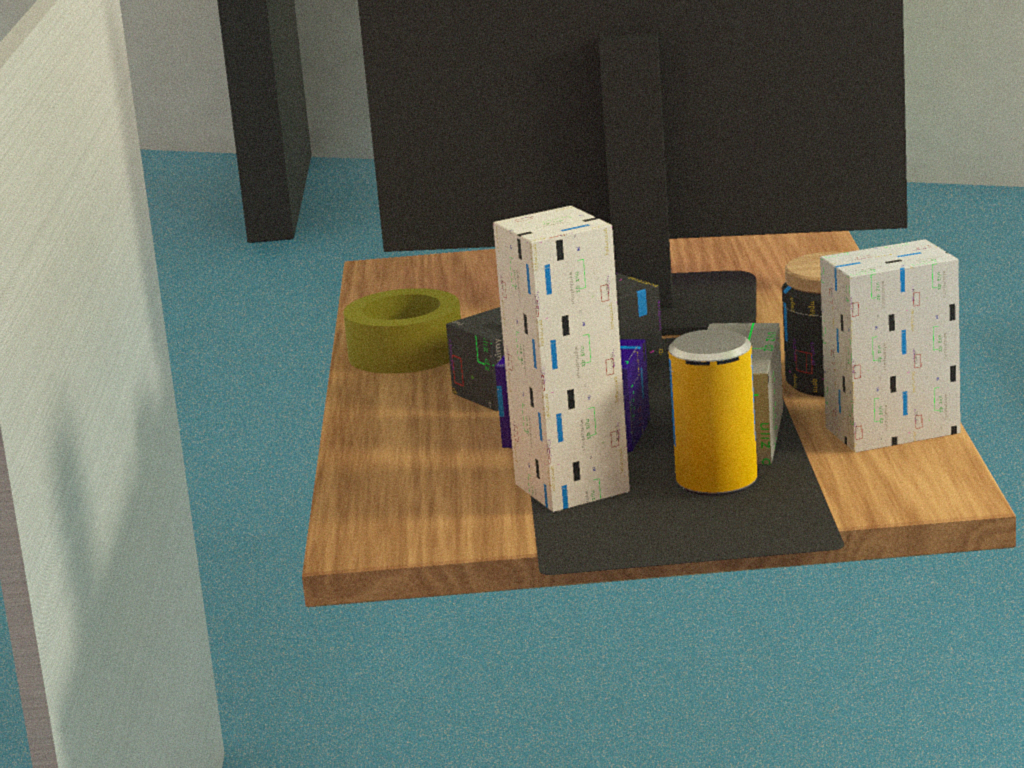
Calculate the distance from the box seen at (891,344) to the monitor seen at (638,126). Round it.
0.4m
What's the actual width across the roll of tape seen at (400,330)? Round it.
0.1m
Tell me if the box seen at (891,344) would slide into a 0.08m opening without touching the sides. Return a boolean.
false
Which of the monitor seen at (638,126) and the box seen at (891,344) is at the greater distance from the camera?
the monitor
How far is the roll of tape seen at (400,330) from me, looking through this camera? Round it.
2.2m
